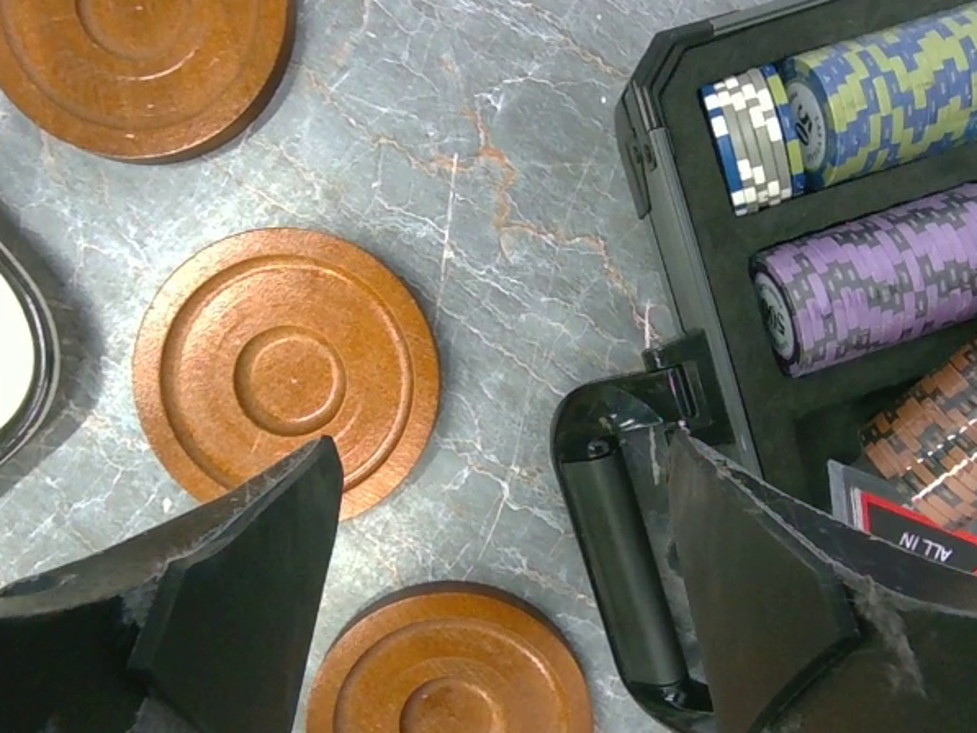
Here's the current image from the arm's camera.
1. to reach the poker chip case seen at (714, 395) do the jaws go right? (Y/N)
Y
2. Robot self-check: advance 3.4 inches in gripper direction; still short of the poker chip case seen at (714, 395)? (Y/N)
N
